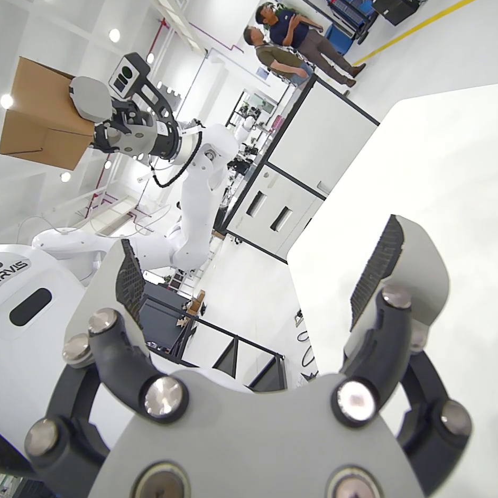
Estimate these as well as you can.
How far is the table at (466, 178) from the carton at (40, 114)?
57.7 centimetres
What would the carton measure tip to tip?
11.2 centimetres
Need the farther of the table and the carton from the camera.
the table
